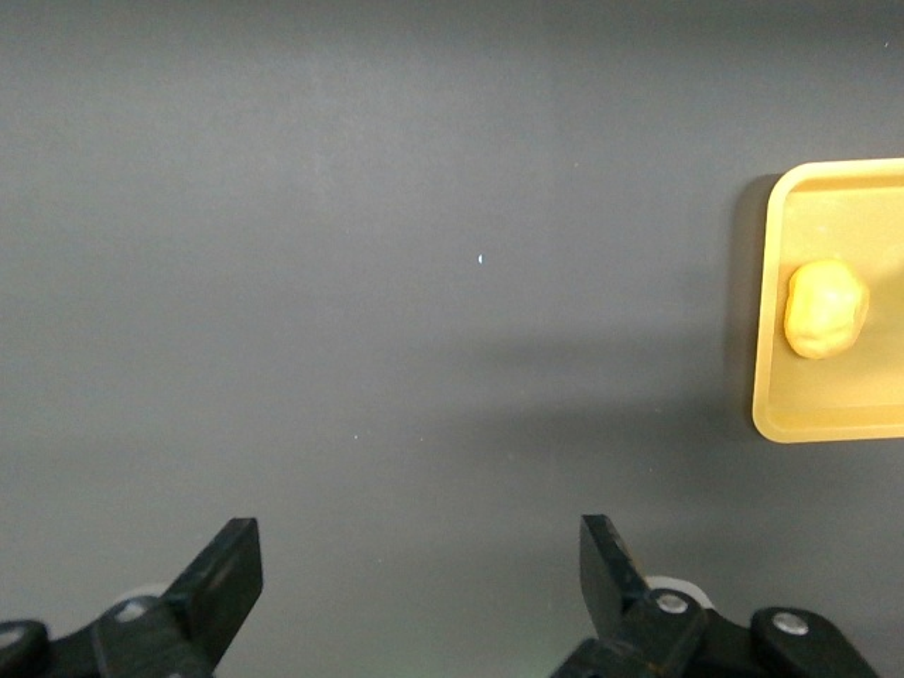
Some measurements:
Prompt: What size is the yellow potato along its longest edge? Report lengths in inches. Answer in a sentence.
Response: The estimated length of the yellow potato is 3.5 inches.

